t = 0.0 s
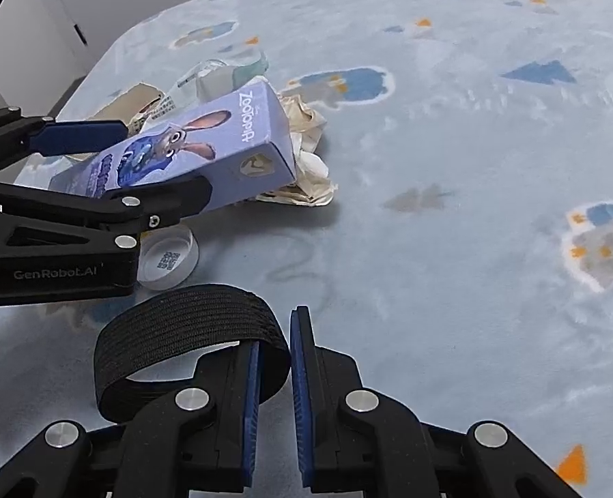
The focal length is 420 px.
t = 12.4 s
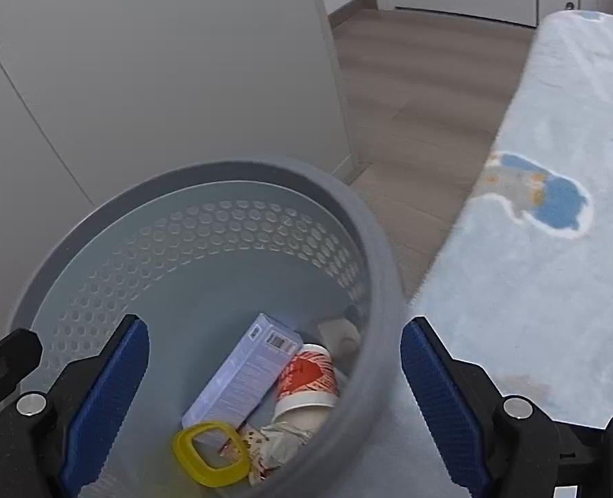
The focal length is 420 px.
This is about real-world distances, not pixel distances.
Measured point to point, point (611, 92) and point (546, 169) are 14 cm apart.
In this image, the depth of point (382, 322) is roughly 18 cm.
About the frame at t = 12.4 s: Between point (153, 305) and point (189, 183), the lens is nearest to point (189, 183).
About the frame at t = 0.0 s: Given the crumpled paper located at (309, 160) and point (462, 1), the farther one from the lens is point (462, 1).
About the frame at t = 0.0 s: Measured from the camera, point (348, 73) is 30 cm away.
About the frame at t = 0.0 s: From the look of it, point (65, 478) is 5 cm from the camera.
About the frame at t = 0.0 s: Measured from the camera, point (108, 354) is 10 cm away.
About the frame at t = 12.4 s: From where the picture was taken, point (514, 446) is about 7 cm away.
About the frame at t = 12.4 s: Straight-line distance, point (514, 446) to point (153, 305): 34 cm.
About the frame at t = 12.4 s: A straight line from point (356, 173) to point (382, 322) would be 80 cm long.
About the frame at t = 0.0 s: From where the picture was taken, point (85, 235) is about 12 cm away.
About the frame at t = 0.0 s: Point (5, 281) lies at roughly 10 cm from the camera.
